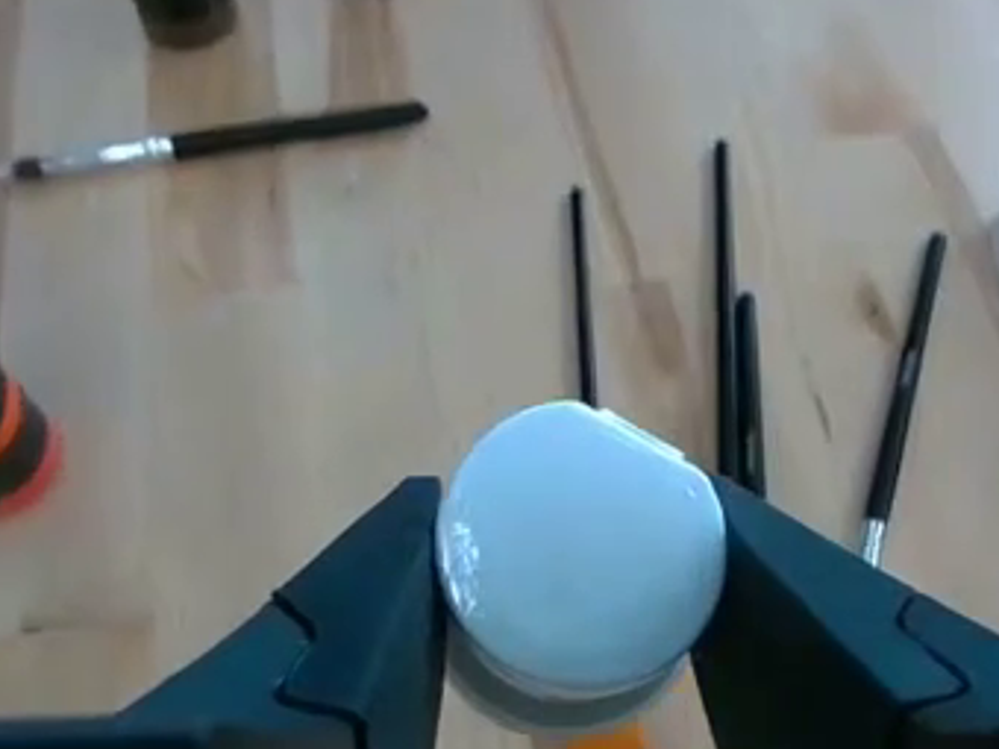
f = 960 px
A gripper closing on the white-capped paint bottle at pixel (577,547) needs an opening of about 1.0 inches.
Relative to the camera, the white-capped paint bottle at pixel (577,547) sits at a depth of 3.4 inches.
